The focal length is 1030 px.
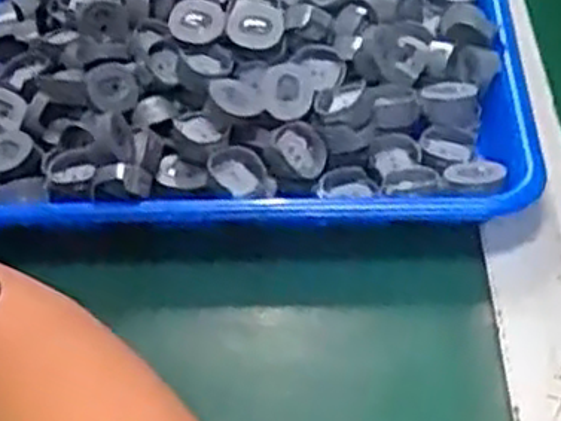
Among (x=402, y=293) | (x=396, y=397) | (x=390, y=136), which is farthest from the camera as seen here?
(x=390, y=136)

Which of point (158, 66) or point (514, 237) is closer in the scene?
point (514, 237)

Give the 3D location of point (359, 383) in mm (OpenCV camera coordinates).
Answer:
(33, 71, 426)

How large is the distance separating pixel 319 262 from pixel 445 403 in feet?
0.329

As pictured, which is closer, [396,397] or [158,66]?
[396,397]

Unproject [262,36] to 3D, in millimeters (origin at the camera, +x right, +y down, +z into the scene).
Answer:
(-9, -88, 516)

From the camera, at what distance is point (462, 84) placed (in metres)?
0.529

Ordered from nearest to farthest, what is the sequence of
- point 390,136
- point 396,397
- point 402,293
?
point 396,397 → point 402,293 → point 390,136

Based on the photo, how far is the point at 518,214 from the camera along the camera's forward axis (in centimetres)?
48.0

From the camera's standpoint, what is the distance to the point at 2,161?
51.0 cm

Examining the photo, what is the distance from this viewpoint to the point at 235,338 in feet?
1.485

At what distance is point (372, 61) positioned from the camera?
1.735 feet

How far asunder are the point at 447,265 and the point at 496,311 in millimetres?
35

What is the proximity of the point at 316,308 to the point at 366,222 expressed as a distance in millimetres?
52

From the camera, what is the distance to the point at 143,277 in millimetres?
480

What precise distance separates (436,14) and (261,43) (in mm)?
127

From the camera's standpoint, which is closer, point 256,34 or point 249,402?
point 249,402

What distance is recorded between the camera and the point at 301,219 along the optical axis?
1.608 feet

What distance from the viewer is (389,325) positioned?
44.9cm

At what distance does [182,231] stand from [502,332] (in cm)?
15.6

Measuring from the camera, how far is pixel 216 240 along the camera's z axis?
489 mm

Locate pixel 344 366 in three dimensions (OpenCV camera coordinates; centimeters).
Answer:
(2.7, 6.6, 43.3)

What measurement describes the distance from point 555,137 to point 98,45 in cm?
24.2
